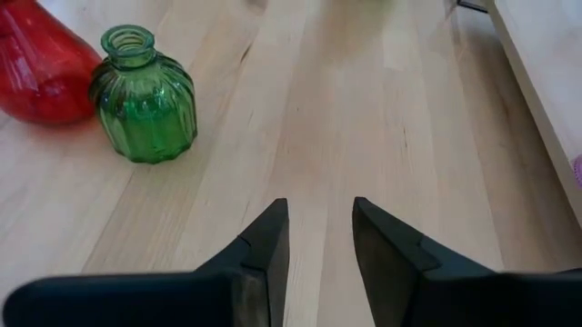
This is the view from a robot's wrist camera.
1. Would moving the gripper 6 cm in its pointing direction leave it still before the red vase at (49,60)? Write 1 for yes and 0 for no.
1
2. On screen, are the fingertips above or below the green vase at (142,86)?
below
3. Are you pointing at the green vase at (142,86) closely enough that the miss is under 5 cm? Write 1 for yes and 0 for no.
0
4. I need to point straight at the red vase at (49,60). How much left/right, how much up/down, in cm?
16.4 cm to the left, 5.2 cm up
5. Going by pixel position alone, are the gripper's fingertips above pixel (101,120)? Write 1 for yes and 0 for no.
0
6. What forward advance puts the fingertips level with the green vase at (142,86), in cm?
8.5 cm
